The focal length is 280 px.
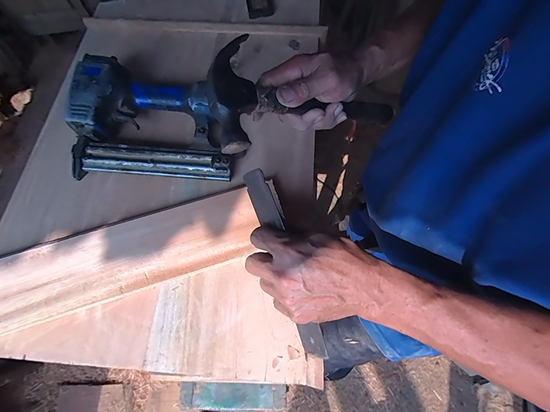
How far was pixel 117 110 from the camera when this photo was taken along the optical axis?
14.94 inches

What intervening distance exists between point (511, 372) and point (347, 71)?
0.990ft

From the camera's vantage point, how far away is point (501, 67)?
0.179 meters

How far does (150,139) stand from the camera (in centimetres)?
40.2

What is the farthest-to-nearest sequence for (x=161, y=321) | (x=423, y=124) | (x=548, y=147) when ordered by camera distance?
(x=161, y=321) > (x=423, y=124) > (x=548, y=147)

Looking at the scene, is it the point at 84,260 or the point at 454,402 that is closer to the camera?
the point at 84,260

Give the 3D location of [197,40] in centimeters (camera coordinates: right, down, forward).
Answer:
(-12.9, -27.8, 46.7)

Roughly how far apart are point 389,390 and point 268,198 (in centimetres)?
117.3

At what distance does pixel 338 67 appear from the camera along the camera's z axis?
0.288 m

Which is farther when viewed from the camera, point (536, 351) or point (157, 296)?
point (157, 296)

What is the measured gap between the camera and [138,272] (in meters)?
0.320

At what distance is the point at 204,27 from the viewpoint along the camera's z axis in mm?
471

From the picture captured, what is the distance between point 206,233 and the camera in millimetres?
335

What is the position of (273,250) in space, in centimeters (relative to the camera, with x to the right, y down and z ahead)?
(-0.1, 4.0, 24.9)

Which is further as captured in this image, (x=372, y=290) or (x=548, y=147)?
(x=372, y=290)

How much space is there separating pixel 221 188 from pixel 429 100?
256mm

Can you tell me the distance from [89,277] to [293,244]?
24.7 cm

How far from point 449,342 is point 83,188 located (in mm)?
453

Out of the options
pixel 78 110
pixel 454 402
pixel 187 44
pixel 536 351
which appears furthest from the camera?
pixel 454 402

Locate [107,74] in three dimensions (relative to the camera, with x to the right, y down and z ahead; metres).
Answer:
(-0.227, -0.178, 0.375)

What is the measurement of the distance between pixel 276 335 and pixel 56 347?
24.6 centimetres

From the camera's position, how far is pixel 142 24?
484 mm

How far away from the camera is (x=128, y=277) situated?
31.8cm
